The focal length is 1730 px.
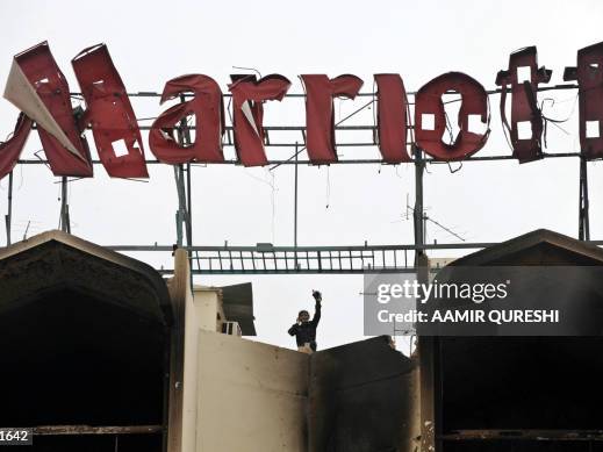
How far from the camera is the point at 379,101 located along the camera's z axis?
3944 centimetres

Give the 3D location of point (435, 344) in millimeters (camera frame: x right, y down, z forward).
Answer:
(2095, 1858, 27143)

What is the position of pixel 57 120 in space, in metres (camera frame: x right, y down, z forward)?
(-5.46, -2.37, 38.74)

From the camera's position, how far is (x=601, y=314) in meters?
27.6

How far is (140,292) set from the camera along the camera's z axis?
27326 mm

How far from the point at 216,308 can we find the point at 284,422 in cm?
720

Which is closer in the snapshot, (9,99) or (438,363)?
(438,363)

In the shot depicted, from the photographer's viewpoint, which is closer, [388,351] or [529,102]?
[388,351]

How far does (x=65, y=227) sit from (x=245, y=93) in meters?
5.53

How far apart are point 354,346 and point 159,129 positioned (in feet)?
31.5

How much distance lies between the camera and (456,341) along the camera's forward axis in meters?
28.6

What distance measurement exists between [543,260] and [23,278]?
26.9 feet

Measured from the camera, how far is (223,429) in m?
29.3

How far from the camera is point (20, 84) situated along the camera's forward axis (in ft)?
127

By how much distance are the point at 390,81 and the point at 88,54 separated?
272 inches

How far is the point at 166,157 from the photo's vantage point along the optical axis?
38.7 metres

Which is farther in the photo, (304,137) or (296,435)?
(304,137)

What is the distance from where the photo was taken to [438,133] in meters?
39.0

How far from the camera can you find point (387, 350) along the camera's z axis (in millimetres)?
31189

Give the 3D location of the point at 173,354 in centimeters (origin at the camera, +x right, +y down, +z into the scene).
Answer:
(-199, 201, 2692)

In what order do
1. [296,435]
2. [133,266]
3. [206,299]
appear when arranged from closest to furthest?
[133,266], [296,435], [206,299]

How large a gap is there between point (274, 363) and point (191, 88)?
1040cm

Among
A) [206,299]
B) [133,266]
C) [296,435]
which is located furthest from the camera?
[206,299]
